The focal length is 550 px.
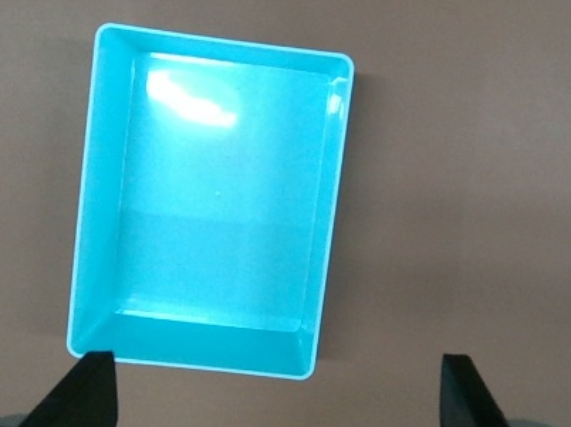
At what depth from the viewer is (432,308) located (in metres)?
0.650

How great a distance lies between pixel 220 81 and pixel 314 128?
4.59 inches

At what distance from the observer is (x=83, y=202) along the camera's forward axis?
52.9 cm

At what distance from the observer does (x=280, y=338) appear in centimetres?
63.3

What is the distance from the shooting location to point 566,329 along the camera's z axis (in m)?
0.657

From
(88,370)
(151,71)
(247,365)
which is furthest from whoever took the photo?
(151,71)

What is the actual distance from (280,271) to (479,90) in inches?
12.19

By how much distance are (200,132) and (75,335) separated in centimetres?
24.4

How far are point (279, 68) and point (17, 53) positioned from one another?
0.935 ft

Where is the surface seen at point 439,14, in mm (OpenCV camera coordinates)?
(174, -225, 601)

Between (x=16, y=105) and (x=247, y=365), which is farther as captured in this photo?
(x=16, y=105)

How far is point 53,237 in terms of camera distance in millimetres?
632

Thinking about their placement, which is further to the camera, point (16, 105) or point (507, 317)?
point (507, 317)

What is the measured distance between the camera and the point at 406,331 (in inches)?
25.76

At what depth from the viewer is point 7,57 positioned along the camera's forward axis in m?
0.601

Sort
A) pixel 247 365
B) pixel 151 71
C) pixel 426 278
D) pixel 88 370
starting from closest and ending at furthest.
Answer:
pixel 88 370 < pixel 247 365 < pixel 151 71 < pixel 426 278

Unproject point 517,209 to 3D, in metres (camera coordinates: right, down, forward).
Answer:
(0.273, -0.005, 0.634)

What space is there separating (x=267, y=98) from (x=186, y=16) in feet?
0.414

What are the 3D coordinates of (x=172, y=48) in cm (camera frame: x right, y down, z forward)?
(-11.7, -17.1, 56.6)

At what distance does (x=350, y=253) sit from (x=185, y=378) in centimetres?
24.0

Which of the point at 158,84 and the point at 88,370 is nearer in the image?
the point at 88,370

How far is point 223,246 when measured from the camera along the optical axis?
0.636 meters

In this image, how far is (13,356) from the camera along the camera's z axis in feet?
2.137
